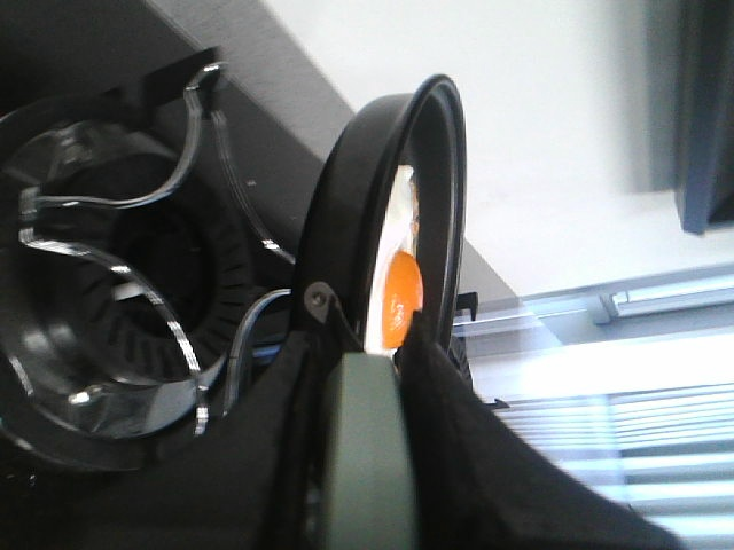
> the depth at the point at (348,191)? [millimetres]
Roughly 145 mm
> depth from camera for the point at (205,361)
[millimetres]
Roughly 276 mm
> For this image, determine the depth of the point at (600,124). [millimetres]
Roughly 624 mm
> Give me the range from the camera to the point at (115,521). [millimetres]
Roughly 51 mm
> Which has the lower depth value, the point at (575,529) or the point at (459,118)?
The point at (575,529)
